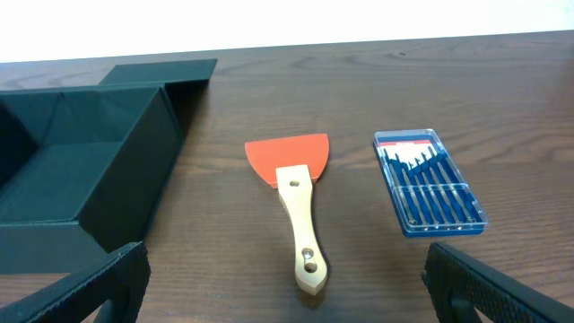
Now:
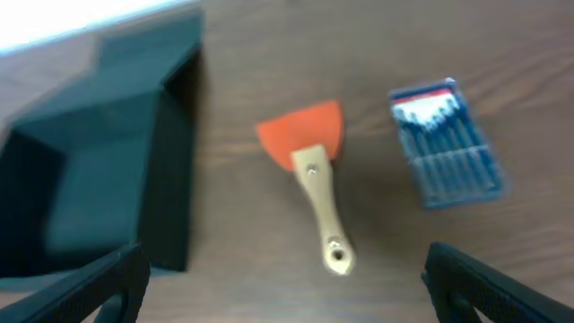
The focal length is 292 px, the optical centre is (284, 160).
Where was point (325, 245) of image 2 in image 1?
[298, 256]
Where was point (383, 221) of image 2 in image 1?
[362, 242]
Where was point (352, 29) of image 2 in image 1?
[345, 88]
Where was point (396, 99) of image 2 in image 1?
[382, 142]
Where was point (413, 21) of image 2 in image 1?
[397, 90]
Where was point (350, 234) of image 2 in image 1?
[324, 249]
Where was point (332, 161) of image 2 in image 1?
[314, 181]
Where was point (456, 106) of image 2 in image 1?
[437, 153]
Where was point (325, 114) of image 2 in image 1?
[313, 142]
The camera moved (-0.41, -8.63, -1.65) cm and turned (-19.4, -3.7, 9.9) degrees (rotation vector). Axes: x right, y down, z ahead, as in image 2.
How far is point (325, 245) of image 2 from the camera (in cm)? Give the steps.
Same point in image 1: (298, 256)
Lens distortion: small
With the camera's turn undone = (298, 256) rotated by (19.4, 3.7, -9.9) degrees = (323, 149)
Disparity in y = 149 - 245 = -96 px
Pixels from centre = 149 - 160 = -11 px
Depth = (focal length · move down - pixels from centre · move ahead) / disparity = (292 · (-8.63) - (-11) · (-1.65)) / (-96) = (-2519.96 - 18.15) / (-96) = -2538.11 / (-96) = 26.4 cm
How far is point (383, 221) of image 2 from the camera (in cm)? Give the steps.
Same point in image 1: (362, 242)
Lens distortion: small
With the camera's turn undone = (362, 242) rotated by (19.4, 3.7, -9.9) degrees = (385, 126)
Disparity in y = 126 - 221 = -95 px
Pixels from centre = 126 - 160 = -34 px
Depth = (focal length · move down - pixels from centre · move ahead) / disparity = (292 · (-8.63) - (-34) · (-1.65)) / (-95) = (-2519.96 - 56.1) / (-95) = -2576.06 / (-95) = 27.1 cm
